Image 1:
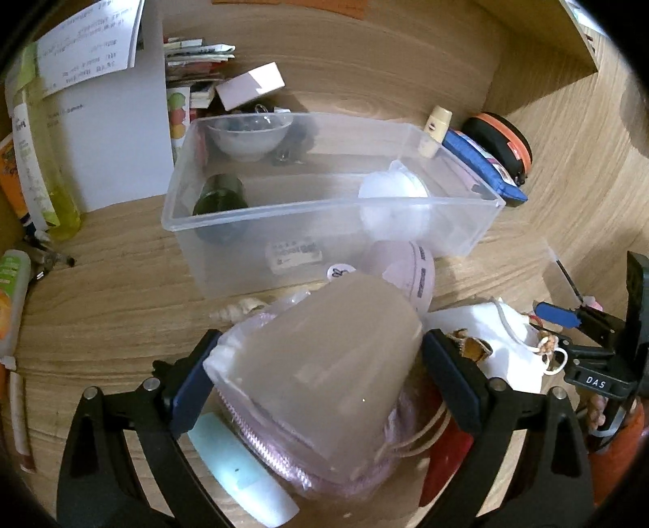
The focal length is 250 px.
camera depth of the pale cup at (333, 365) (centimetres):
7.6
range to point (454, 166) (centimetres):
22.5
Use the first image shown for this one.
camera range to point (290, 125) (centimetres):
23.2
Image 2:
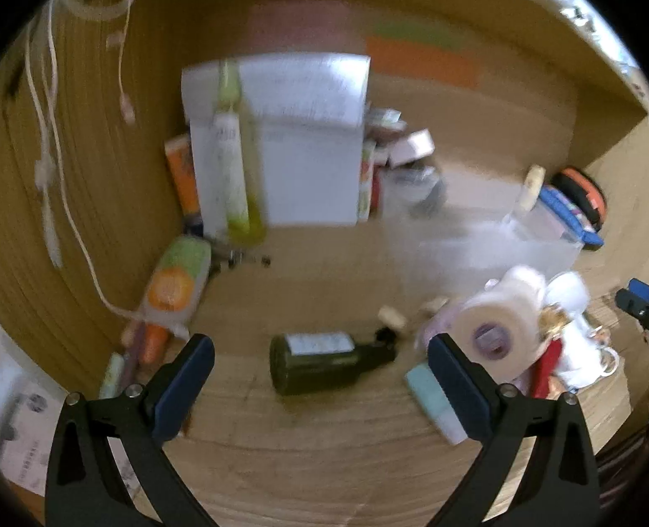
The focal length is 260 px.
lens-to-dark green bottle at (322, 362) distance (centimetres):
15.1
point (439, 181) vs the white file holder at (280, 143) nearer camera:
white file holder at (280, 143)
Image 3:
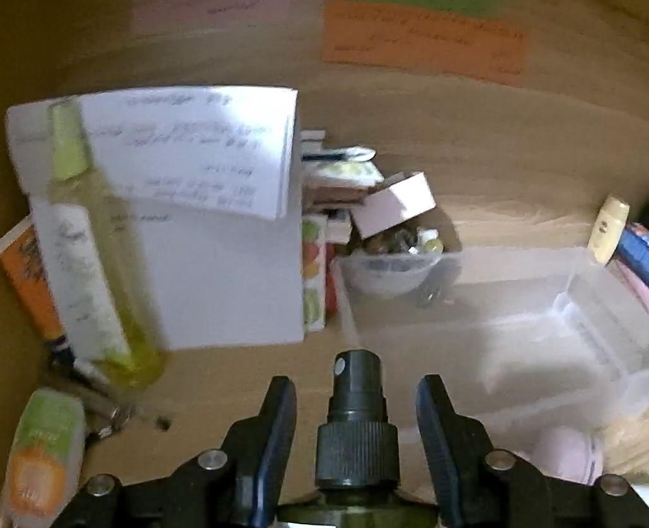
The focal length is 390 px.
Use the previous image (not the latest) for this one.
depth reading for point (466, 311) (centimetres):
14.7
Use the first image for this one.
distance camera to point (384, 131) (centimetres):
26.8
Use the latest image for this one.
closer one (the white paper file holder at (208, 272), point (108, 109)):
point (108, 109)
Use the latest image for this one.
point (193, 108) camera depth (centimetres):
18.4
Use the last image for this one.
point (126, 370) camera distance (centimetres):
26.8
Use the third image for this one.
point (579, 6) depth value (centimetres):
29.1
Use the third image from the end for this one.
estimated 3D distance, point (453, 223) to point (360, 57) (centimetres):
29.1
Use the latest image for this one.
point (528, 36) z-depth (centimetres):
31.5
